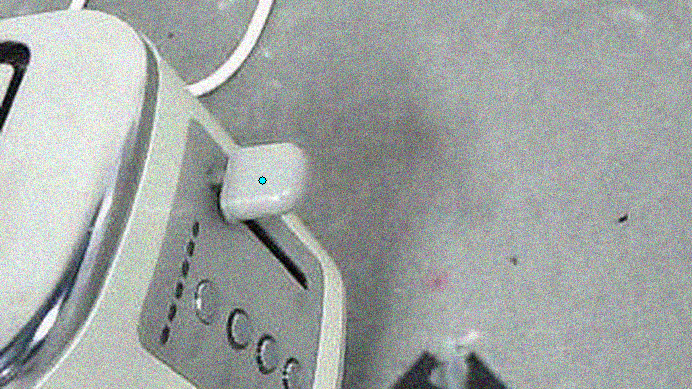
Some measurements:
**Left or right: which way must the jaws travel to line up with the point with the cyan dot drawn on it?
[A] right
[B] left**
B

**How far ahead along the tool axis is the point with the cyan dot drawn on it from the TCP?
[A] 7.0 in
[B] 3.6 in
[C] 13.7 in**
A

